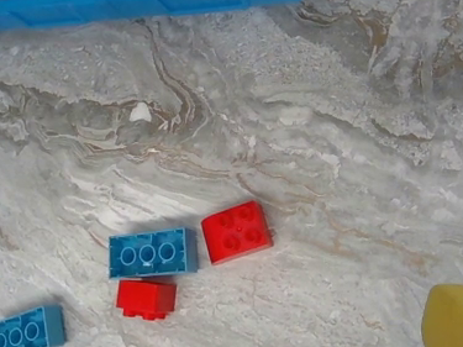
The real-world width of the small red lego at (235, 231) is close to 0.044 metres.
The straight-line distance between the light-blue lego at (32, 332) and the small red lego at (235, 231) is 0.183 metres.
